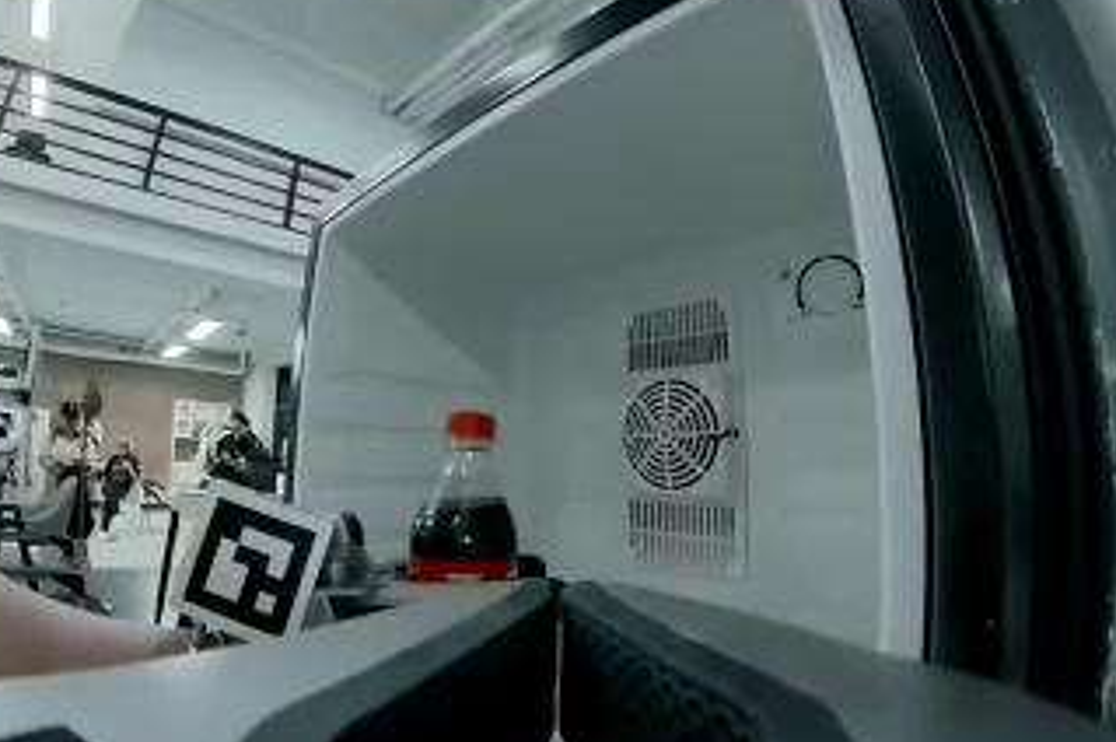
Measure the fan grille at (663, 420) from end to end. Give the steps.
Actual span ≈ 8.2 cm
Opposite edges: (642, 388), (702, 479)
Span in the image = √((702 − 642)² + (479 − 388)²) = 109 px
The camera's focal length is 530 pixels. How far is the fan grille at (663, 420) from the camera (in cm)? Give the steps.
Depth = focal length × actual span ÷ span in the image = 530 × 8.2 ÷ 109 = 39.9 cm
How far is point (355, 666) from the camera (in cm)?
6.8
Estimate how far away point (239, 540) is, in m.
0.209
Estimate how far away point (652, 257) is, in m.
0.409
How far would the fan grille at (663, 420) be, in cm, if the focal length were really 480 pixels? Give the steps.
Depth = focal length × actual span ÷ span in the image = 480 × 8.2 ÷ 109 = 36.1 cm
